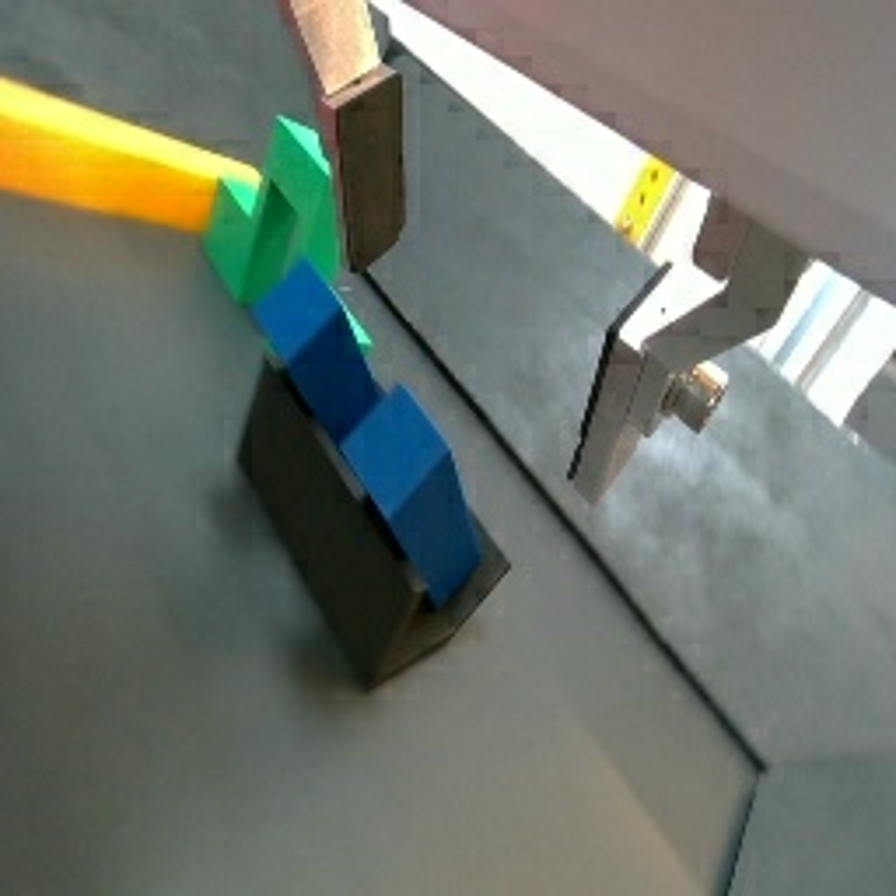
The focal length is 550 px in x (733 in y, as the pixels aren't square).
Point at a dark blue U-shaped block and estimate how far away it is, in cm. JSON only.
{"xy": [397, 453], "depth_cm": 19.9}
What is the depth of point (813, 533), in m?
0.394
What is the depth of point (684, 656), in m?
0.375
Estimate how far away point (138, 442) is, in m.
0.257
